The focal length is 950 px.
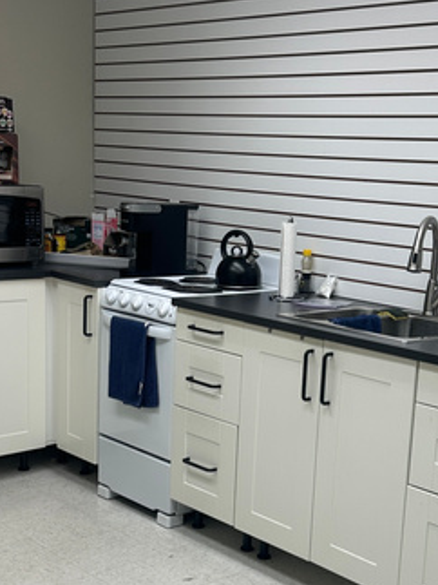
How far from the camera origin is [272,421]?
3.44m

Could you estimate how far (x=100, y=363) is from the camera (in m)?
4.22

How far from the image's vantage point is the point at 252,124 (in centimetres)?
445

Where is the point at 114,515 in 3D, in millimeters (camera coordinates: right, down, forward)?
(-448, 959, 4061)

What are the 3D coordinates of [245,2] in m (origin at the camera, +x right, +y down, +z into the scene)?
(0.12, -1.30, 4.48)

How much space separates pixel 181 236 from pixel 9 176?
887 mm

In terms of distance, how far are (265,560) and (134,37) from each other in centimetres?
285

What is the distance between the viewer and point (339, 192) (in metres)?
4.04

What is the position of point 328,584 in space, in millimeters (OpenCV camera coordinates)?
(403, 1076, 3425)

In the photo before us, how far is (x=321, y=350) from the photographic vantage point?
3.23 metres

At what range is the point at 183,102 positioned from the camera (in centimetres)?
484

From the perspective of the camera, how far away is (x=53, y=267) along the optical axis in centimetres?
452

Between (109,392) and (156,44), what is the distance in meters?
1.90

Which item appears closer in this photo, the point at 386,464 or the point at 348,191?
the point at 386,464

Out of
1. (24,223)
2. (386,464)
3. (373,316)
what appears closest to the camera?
(386,464)

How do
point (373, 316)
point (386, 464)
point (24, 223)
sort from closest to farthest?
1. point (386, 464)
2. point (373, 316)
3. point (24, 223)

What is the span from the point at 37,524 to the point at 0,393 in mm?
704

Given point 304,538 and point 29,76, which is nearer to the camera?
point 304,538

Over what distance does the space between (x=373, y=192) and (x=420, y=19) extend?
0.67 m

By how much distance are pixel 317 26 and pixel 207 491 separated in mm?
1991

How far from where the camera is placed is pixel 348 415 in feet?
10.3

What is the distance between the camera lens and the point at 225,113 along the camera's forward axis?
4601mm

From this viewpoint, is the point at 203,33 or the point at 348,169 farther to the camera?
the point at 203,33
